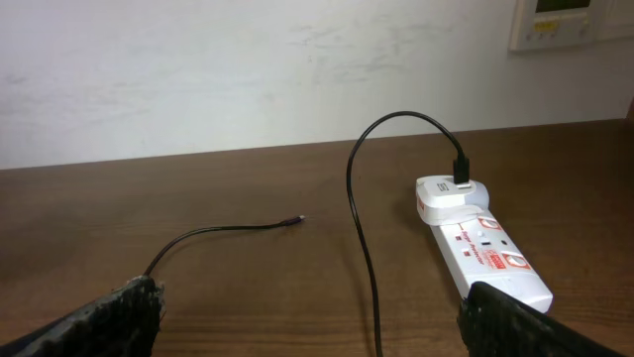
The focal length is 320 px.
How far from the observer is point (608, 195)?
1.311 ft

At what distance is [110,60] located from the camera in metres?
0.56

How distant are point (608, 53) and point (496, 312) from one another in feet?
2.26

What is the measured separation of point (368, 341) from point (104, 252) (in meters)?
0.34

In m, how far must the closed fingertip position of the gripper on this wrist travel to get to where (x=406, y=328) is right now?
0.21

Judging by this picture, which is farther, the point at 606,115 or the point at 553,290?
the point at 606,115

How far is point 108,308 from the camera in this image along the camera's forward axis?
0.240 ft

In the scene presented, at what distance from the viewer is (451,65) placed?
55.4 centimetres

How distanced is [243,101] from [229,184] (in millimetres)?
168

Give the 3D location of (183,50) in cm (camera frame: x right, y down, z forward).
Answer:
(-22.4, -21.9, 54.9)

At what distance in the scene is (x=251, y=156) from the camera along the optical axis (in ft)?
1.98

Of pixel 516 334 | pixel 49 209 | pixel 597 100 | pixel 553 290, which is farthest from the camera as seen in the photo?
pixel 597 100

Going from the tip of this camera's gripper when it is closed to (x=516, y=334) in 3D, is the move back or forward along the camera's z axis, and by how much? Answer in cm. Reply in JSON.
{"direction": "back", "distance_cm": 2.3}

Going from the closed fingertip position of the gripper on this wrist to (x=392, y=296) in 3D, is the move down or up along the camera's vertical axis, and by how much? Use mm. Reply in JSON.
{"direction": "down", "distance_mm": 76}

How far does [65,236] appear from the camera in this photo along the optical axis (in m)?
0.44

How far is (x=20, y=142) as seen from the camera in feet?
2.09

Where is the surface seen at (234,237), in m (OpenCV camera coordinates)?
(-0.099, 0.074, 0.400)

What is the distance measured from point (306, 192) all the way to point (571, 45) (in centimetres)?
50.0

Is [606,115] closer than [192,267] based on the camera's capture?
No

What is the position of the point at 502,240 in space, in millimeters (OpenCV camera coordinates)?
(186, 62, 315)

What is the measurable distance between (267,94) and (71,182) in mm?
393

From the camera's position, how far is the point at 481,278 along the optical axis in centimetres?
27.6

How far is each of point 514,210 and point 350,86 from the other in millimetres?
329

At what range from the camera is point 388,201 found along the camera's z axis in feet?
1.43

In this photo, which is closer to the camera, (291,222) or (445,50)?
(291,222)

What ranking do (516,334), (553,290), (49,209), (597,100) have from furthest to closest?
1. (597,100)
2. (49,209)
3. (553,290)
4. (516,334)

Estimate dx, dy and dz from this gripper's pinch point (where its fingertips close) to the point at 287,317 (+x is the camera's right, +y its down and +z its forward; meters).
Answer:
(-0.024, 0.092, 0.195)
